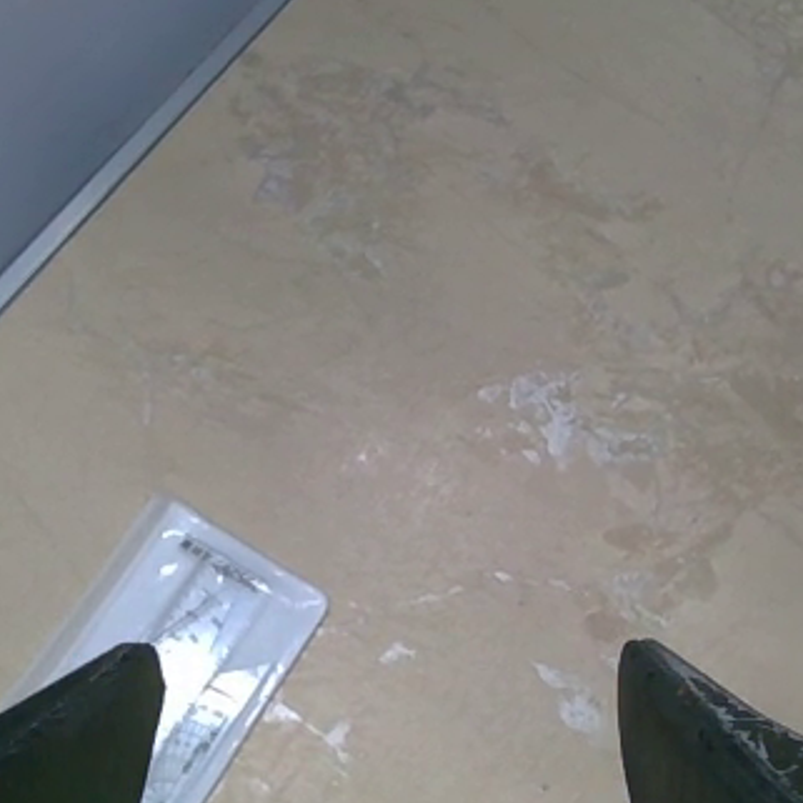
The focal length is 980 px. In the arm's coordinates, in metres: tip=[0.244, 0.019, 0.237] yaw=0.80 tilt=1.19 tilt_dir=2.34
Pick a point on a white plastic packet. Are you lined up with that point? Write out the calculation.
White plastic packet: at (191, 656)
Spot straight below the gripper: (368, 784)
Gap right in the image: about -0.067 m
Gap up in the image: about 0.046 m
Image right, in the arm's axes = (cos(yaw), sin(yaw)) = (cos(0.80), sin(0.80)) = (0.697, 0.717)
Image up, in the arm's axes = (-sin(yaw), cos(yaw)) = (-0.717, 0.697)
Move = gap right * image right + gap up * image up = -0.067 * (0.697, 0.717) + 0.046 * (-0.717, 0.697) = (-0.080, -0.016) m
Goal = tip + move = (0.244, 0.019) + (-0.080, -0.016) = (0.164, 0.003) m
Length of the move = sqrt((-0.080)^2 + (-0.016)^2) = 0.082 m
Lined up (within 0.02 m)? 0.082 >= 0.02, so no
